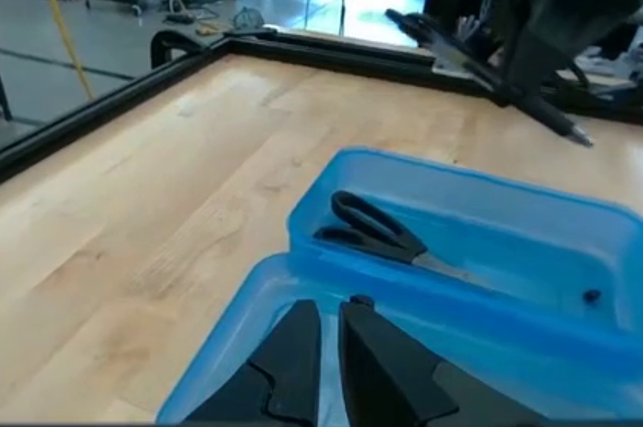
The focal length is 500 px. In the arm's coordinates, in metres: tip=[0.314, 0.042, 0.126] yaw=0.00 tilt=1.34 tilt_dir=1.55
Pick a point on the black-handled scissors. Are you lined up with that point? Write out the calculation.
Black-handled scissors: at (374, 235)
Spot straight below the gripper: below the picture
Error right in the picture ~ 0.067 m
Error up in the picture ~ 0.206 m
Picture right, in the arm's axes = (cos(yaw), sin(yaw)) = (cos(0.00), sin(0.00)) = (1.000, 0.000)
Picture up, in the arm's axes = (-sin(yaw), cos(yaw)) = (0.000, 1.000)
Move = error right * picture right + error up * picture up = 0.067 * (1.000, 0.000) + 0.206 * (0.000, 1.000) = (0.067, 0.206) m
New position = tip + move = (0.314, 0.042) + (0.067, 0.206) = (0.381, 0.248) m
Length of the move = sqrt(0.067**2 + 0.206**2) = 0.217 m
Lined up (within 0.02 m)? 0.217 >= 0.02, so no
